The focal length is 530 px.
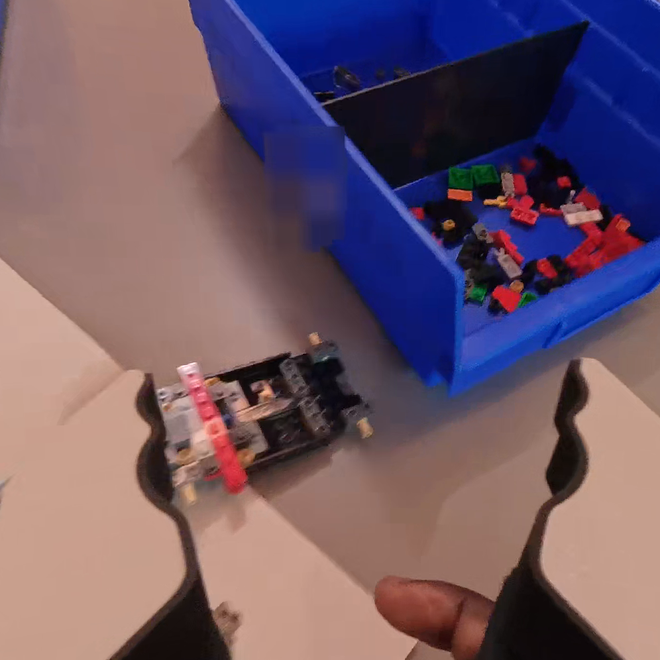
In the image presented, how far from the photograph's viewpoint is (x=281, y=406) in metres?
0.262

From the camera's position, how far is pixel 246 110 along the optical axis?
34.9 centimetres

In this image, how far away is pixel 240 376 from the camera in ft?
0.896

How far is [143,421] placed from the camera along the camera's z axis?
10.3 centimetres

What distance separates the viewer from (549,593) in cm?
6.3

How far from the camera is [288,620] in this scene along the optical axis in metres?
0.216

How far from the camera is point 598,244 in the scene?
0.337m

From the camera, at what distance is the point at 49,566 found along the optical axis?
0.239 ft
